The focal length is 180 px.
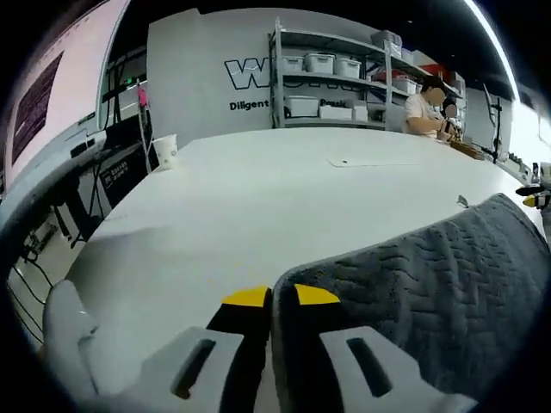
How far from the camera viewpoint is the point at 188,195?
0.235 metres

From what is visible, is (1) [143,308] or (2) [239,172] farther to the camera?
(2) [239,172]

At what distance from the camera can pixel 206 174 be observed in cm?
30.7

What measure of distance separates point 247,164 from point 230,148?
173mm

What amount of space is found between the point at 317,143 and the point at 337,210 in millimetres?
368

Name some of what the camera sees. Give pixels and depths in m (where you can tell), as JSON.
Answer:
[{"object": "towel", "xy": [430, 275]}, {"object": "table", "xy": [257, 198], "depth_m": 0.221}, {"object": "wall", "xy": [198, 103]}, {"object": "white cup", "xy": [164, 150]}]

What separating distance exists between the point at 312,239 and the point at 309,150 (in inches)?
12.73

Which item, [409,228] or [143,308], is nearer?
[143,308]

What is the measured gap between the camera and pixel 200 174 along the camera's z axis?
30.8 cm

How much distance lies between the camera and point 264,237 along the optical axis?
6.32 inches

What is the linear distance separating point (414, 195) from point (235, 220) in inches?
10.21

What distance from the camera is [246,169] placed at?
12.38 inches

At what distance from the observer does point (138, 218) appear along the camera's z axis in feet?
0.608

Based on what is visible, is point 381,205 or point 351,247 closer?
point 351,247

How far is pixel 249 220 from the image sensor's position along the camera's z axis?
182mm

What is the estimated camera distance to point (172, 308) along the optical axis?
9.3 centimetres

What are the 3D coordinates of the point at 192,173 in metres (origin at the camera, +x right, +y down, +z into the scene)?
(-0.165, -0.063, 0.316)

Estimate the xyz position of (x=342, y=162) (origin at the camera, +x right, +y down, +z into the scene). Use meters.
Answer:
(0.127, -0.089, 0.345)
